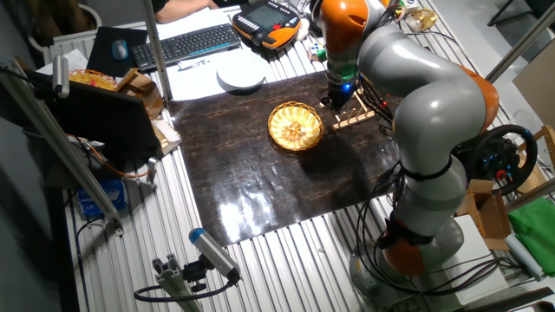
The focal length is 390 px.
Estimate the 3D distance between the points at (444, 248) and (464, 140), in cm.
31.2
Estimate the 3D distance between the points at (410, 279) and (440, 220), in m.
0.189
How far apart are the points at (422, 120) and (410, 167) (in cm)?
12.8
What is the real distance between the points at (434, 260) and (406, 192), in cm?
18.7
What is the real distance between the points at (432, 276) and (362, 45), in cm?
59.3
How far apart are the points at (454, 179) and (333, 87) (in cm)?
50.6
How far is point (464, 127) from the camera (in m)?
0.745
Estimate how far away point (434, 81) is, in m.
0.819
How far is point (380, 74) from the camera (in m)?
0.873
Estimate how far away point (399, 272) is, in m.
0.969
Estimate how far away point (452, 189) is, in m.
0.840
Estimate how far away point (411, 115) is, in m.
0.753
